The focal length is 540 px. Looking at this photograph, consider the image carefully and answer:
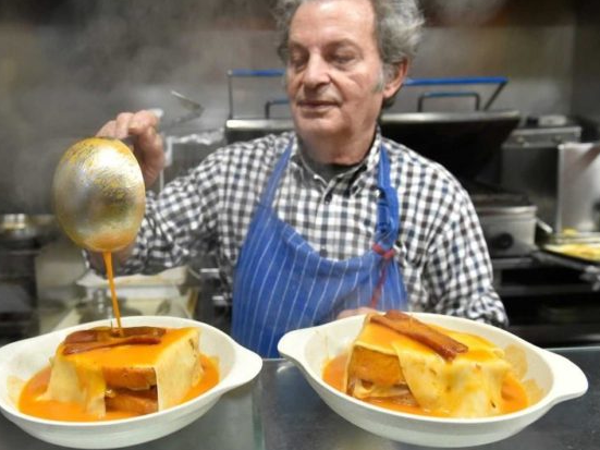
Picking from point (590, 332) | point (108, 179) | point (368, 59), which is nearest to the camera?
point (108, 179)

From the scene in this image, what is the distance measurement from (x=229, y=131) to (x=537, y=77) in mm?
2434

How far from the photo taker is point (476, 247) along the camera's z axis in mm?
1635

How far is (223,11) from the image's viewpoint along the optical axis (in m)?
3.04

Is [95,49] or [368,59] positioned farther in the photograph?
[95,49]

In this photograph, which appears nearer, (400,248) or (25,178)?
(400,248)

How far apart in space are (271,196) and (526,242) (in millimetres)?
1677

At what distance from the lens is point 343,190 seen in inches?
65.9

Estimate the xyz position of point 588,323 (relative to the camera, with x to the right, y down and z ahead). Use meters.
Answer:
(1.46, 0.50, 2.86)

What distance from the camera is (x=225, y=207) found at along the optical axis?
68.8 inches

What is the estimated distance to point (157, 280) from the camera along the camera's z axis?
2422 millimetres

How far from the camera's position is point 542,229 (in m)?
3.10

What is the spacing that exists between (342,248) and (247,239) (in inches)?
11.7

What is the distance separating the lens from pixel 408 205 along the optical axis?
1642mm

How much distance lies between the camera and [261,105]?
11.6 feet

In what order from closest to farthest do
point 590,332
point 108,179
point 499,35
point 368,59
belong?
1. point 108,179
2. point 368,59
3. point 590,332
4. point 499,35

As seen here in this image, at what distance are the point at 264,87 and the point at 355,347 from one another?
296cm

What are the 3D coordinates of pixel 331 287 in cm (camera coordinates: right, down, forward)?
(9, 18, 153)

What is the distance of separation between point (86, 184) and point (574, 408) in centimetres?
80

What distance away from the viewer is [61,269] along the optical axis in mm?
2458

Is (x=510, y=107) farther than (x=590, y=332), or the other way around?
(x=510, y=107)

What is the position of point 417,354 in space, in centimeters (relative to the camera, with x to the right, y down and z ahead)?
(16, 18, 74)

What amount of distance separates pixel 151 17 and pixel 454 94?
5.33 ft
